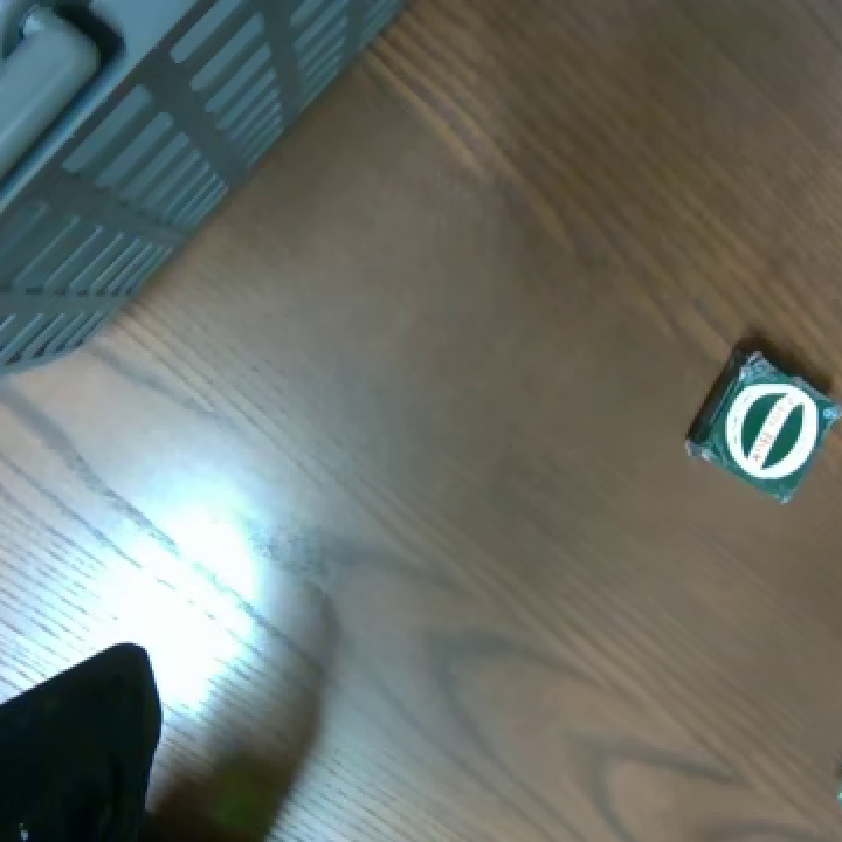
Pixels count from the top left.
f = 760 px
If the gripper moves 60 cm in the direction it points, is it still short of the teal packet at (763, 422), or not? Return JSON. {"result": false}
Must the end effector translate rightward to align with the teal packet at (763, 422)? Return JSON. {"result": true}
